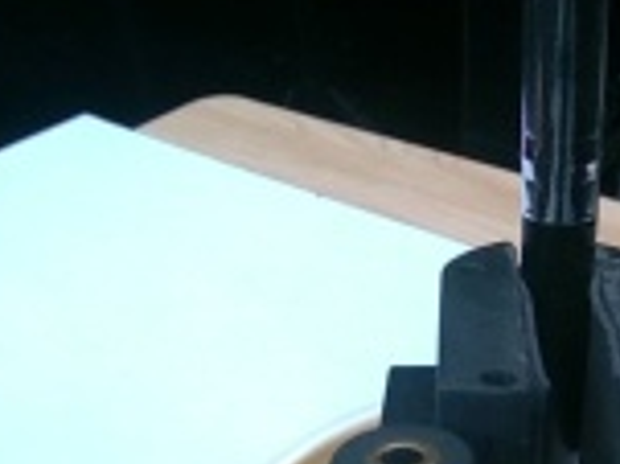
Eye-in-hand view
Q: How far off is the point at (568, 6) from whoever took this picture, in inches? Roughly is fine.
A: 3 inches
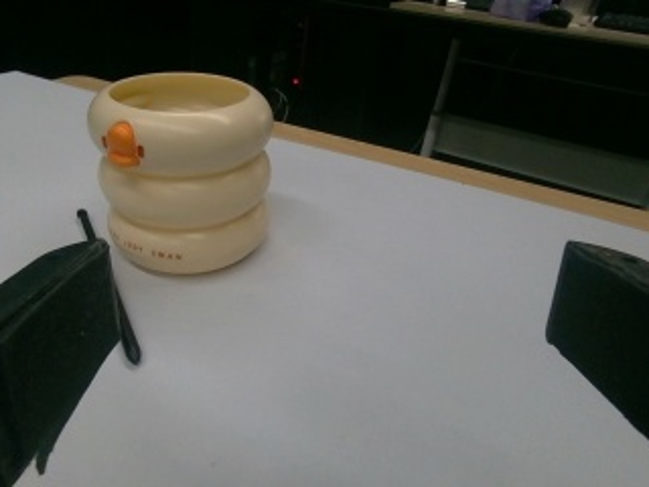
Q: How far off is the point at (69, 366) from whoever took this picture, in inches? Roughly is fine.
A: 3 inches
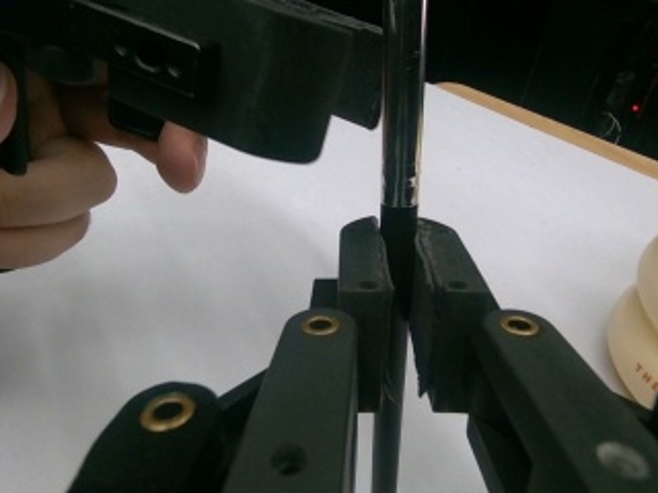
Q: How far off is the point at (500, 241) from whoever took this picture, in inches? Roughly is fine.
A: 11 inches
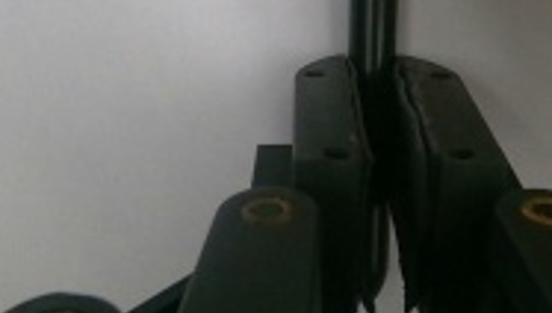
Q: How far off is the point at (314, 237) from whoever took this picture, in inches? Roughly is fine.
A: 3 inches
